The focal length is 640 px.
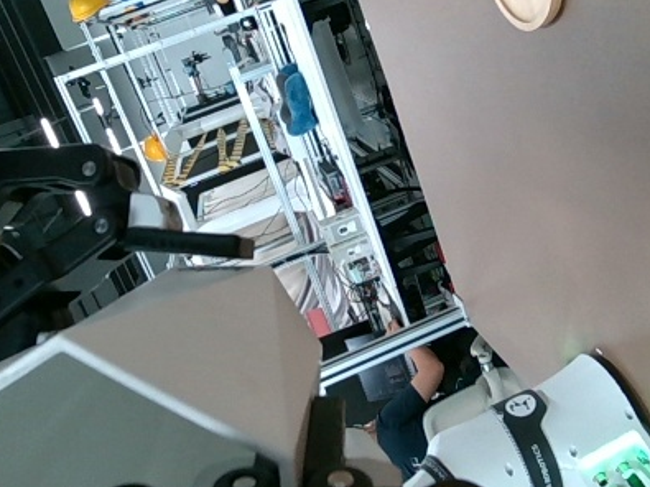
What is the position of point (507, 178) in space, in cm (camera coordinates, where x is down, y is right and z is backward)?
(-9.1, 25.5, -87.5)

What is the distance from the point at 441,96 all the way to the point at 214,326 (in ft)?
2.942

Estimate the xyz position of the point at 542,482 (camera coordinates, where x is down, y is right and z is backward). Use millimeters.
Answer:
(279, 254, -752)

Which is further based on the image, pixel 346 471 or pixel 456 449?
pixel 456 449

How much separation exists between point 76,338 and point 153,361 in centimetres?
2.0

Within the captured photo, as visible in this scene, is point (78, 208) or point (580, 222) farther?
point (580, 222)

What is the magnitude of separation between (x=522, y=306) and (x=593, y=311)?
267mm

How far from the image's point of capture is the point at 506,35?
697 mm

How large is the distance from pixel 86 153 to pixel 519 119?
2.022ft

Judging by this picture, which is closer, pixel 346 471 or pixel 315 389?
pixel 346 471

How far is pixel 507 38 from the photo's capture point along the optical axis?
0.696 meters

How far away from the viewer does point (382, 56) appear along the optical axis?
125.5 cm

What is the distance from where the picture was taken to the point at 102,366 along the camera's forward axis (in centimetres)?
14.5

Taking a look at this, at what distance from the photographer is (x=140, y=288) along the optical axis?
213 millimetres

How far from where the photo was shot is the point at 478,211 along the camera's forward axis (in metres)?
1.065

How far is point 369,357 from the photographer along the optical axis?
1570 millimetres

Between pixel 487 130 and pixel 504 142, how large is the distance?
4.4 centimetres

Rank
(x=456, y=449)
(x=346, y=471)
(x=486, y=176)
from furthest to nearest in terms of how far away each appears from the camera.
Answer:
(x=486, y=176) > (x=456, y=449) > (x=346, y=471)

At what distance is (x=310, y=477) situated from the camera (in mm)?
125

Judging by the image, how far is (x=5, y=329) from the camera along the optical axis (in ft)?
0.790

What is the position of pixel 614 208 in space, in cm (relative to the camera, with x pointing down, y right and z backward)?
(-3.6, 29.1, -62.6)

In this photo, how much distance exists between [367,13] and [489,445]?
84.6 cm

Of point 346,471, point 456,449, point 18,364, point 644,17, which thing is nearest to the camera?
point 346,471
